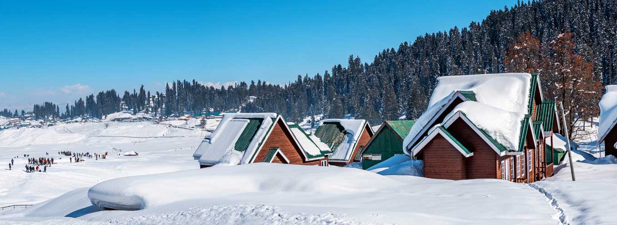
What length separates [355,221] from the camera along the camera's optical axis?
12220 millimetres

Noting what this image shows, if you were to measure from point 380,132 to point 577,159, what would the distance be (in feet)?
44.0

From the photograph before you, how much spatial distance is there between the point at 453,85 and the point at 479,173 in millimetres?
7822

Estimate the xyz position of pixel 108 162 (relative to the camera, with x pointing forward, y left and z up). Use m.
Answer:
(70.98, 28.48, -7.06)

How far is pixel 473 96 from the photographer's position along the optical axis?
2646 cm

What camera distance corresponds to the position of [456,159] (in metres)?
23.4

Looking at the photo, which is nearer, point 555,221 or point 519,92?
point 555,221

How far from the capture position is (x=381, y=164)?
101 feet

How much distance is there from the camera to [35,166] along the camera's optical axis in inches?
2361

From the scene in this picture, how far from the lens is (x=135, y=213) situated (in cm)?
1643

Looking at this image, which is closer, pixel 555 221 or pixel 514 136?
pixel 555 221

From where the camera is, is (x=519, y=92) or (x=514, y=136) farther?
(x=519, y=92)

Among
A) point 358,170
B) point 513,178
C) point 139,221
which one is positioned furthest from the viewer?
point 513,178

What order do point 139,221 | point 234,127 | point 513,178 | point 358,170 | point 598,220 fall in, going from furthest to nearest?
point 234,127, point 513,178, point 358,170, point 139,221, point 598,220

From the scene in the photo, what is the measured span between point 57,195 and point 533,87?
116 feet

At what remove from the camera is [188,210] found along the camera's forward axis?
15369 millimetres

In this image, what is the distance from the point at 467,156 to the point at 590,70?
2945cm

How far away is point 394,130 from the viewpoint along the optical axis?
3782cm

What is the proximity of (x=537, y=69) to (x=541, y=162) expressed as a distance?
18.8 m

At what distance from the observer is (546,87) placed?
48.8m

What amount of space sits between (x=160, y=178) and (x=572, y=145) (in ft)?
99.6

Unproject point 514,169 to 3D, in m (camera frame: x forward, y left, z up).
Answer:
(25.23, -10.34, -2.84)

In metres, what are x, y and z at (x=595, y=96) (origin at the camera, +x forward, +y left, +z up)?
(49.30, -28.25, 1.58)
